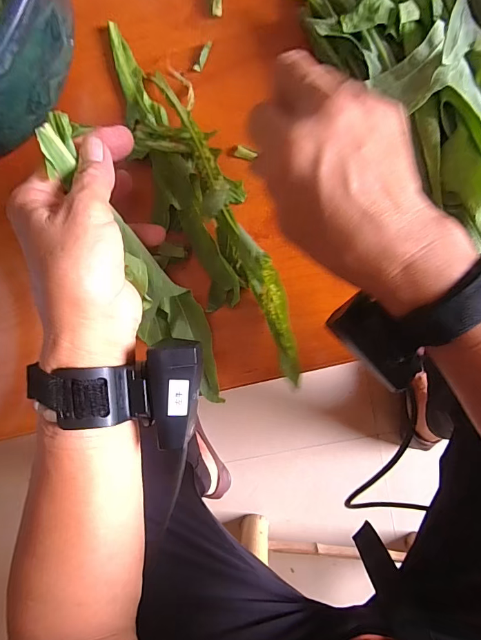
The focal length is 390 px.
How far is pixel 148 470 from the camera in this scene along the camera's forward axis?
10.38 inches

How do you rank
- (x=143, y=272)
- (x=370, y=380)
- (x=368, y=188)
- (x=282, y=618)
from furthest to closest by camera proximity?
1. (x=370, y=380)
2. (x=282, y=618)
3. (x=143, y=272)
4. (x=368, y=188)

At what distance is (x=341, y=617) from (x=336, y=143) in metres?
0.382

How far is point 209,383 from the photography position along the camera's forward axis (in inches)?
12.85

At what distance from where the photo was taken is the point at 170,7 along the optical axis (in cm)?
37.2

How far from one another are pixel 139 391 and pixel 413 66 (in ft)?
0.931

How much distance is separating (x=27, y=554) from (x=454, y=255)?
0.309 metres

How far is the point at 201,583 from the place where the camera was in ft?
0.953

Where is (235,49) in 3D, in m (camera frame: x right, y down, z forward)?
(-0.003, -0.201, 0.359)

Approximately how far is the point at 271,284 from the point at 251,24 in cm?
19.9

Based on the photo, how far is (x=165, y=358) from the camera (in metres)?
0.233

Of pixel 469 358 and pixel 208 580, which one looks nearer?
pixel 469 358

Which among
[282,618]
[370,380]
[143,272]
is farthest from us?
[370,380]

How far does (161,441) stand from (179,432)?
0.049 ft

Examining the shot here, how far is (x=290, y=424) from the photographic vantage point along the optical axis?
750 millimetres

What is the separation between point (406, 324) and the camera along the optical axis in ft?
0.769

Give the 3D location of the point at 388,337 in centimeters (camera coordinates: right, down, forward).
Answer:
(9.4, 1.5, 24.7)

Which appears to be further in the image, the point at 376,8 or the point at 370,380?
the point at 370,380

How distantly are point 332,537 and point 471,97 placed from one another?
0.707 m

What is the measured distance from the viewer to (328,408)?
0.737m

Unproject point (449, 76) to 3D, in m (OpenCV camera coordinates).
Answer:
(0.137, -0.151, 0.293)

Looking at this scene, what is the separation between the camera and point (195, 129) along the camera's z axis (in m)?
0.338
